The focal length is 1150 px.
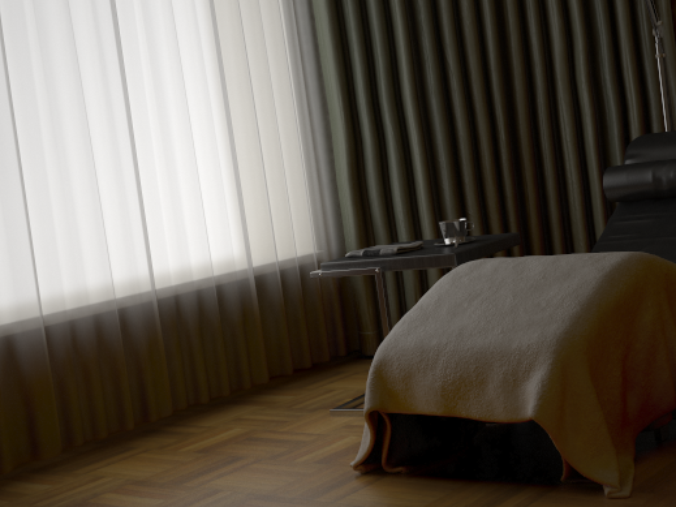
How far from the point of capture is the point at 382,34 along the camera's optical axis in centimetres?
472

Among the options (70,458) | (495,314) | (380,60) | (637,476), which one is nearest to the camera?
(637,476)

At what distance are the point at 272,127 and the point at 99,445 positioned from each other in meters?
1.38

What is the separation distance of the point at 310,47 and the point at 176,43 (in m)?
0.73

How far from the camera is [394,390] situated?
9.96 ft

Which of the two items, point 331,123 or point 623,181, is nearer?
point 623,181

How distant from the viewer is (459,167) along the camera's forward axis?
481 cm

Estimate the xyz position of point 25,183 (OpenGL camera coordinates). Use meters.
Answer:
(-1.00, 0.23, -3.84)

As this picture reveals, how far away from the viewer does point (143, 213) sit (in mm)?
4119

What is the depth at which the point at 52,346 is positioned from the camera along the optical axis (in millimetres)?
3878

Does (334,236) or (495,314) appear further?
(334,236)

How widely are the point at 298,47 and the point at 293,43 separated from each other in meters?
0.03

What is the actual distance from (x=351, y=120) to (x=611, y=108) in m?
1.11

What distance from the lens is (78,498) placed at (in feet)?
11.2

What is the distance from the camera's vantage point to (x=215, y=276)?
439 cm

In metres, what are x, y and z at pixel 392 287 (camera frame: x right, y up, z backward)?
(0.23, -0.14, -4.82)

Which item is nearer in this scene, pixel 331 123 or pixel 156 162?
pixel 156 162

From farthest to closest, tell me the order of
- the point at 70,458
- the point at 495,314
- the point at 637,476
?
the point at 70,458
the point at 495,314
the point at 637,476

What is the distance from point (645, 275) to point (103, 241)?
187 centimetres

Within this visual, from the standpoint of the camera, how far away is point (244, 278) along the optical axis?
4458mm

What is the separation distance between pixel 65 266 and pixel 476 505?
5.80 ft

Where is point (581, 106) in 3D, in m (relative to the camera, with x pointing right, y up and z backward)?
(1.04, 0.63, -4.85)

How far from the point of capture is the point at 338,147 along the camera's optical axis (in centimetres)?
480
